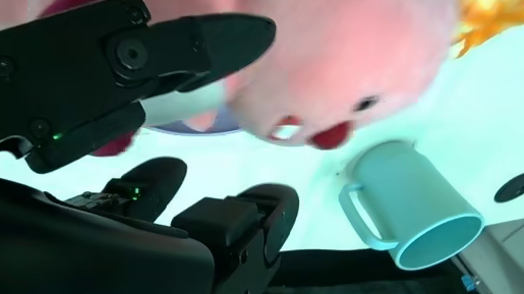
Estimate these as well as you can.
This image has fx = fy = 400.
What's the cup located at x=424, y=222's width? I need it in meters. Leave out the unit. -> 0.12
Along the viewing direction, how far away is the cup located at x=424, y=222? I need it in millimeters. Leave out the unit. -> 305
